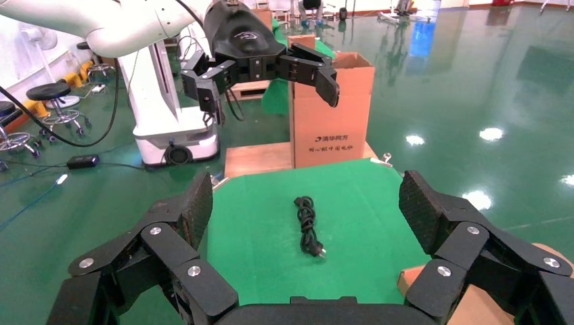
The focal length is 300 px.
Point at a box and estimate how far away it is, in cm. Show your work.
Position in the image: (327, 128)
Opposite edges: (289, 110), (369, 108)
Size in pixels = √((369 - 289)² + (110 - 108)²) = 80 px
Actual size ≈ 43.9 cm
Depth = focal length × actual size / size in pixels = 300 × 43.9 / 80 = 164.6 cm
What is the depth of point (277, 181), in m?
0.957
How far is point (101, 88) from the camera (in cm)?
415.9
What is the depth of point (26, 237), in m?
1.867
